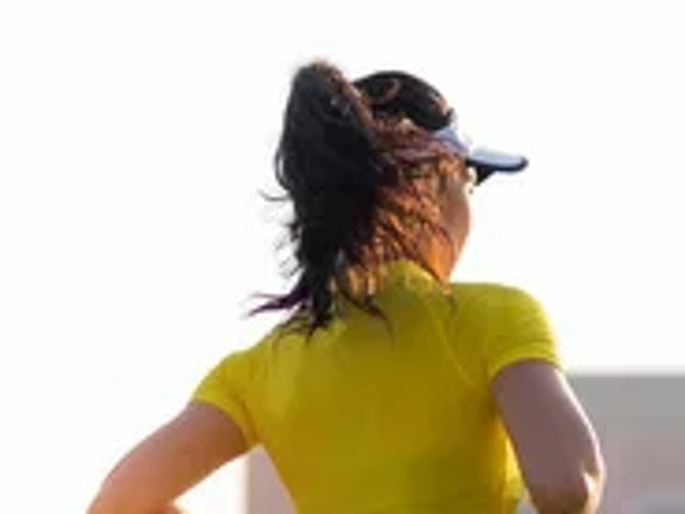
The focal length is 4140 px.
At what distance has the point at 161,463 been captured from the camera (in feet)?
13.2

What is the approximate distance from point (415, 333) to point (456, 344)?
5cm

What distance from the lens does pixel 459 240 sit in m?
3.97

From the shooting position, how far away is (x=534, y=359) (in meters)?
3.72

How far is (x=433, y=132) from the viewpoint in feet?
12.9

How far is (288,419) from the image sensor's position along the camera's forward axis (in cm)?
386

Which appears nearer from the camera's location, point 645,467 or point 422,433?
point 422,433

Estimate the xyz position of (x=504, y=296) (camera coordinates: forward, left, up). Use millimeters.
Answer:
(3782, -148, -36)

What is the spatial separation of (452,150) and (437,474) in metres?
0.32

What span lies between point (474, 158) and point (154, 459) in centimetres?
44

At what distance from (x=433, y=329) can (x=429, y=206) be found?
16cm

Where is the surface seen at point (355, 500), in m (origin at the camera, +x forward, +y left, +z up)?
(3.82, -0.01, -0.22)

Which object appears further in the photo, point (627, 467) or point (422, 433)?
point (627, 467)

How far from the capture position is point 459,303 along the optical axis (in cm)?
381

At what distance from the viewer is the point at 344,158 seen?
153 inches

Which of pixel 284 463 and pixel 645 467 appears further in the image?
pixel 645 467

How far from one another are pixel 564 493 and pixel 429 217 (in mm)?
435

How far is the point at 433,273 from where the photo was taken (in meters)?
3.92

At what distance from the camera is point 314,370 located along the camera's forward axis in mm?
3861

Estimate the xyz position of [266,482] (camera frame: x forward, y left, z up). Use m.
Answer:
(75.21, 1.39, -4.09)

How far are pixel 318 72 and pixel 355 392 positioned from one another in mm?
309
